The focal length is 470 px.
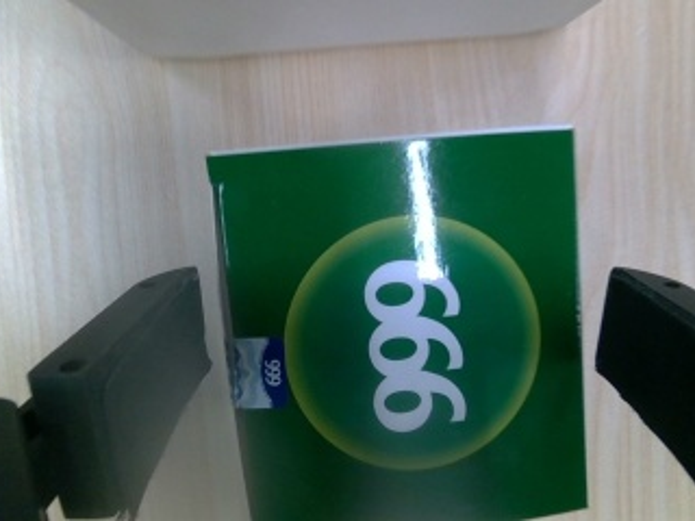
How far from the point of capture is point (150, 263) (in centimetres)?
17.6

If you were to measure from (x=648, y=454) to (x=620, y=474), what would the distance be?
0.014 metres

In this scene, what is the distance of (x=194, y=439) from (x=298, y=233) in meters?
0.124

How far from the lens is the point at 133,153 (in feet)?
0.559

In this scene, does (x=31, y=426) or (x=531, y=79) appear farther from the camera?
(x=531, y=79)

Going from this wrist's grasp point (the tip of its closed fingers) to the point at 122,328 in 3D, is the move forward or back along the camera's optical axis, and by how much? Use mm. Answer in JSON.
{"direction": "back", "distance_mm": 39}

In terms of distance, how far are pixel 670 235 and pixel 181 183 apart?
0.187 m

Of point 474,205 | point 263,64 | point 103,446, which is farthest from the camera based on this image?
point 263,64

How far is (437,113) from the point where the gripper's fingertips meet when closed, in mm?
89

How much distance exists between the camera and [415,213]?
0.319ft

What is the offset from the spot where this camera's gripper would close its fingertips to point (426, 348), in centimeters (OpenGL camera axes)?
(0.5, -1.2, 1.2)

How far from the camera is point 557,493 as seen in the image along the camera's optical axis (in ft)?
0.344

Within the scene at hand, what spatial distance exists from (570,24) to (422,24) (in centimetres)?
6.3

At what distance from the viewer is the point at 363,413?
0.333 ft

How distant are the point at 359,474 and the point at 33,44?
177 mm

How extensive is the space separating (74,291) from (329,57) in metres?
0.126

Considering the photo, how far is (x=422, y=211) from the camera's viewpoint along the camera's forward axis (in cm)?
9.7

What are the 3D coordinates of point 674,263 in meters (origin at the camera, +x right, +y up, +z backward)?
(0.128, -0.001, -0.181)

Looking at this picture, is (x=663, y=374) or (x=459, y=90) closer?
(x=663, y=374)

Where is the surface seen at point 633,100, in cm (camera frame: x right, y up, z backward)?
(10.8, 6.0, -17.4)

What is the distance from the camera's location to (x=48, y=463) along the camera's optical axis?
63mm

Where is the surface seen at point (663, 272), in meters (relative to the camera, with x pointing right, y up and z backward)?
(0.124, -0.005, -0.181)

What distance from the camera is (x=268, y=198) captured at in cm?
9.6

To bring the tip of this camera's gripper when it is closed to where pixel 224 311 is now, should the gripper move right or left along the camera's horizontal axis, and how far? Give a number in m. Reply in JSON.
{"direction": "left", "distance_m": 0.038}

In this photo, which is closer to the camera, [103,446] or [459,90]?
[103,446]

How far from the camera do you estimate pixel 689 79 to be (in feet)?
0.569

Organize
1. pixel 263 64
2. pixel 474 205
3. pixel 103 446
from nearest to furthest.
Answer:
pixel 103 446 → pixel 474 205 → pixel 263 64
